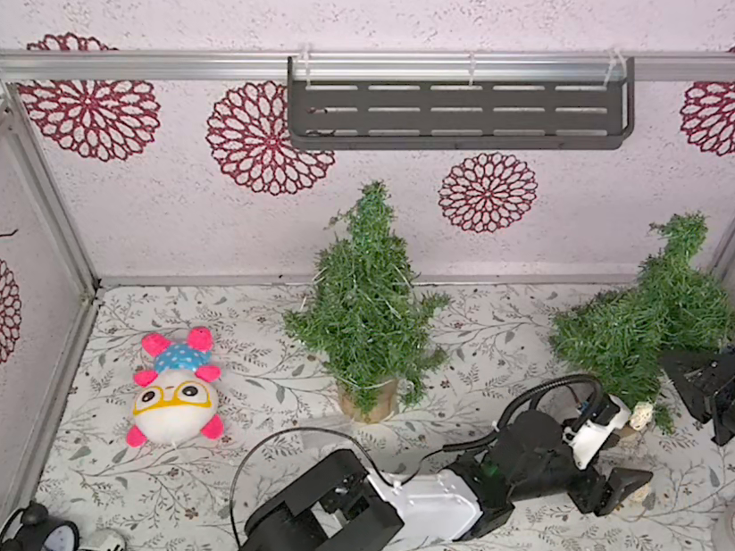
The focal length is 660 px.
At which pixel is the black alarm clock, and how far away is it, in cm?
(22, 533), 84.4 cm
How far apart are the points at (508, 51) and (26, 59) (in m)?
0.682
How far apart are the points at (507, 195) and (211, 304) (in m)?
0.562
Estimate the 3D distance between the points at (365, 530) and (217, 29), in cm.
72.7
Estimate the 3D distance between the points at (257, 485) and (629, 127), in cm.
73.4
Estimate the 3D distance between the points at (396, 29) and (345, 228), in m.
0.347
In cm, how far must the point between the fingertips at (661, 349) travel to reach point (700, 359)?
4.5
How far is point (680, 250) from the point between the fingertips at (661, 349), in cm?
12.1
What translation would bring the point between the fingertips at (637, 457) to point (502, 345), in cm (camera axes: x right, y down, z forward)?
-12.2, -14.6, 28.3
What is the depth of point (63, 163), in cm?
108.4
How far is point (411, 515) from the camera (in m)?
0.618
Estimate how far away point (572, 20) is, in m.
0.917
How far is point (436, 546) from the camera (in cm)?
91.8
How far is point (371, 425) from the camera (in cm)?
103.7
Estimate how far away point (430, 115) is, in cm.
95.0
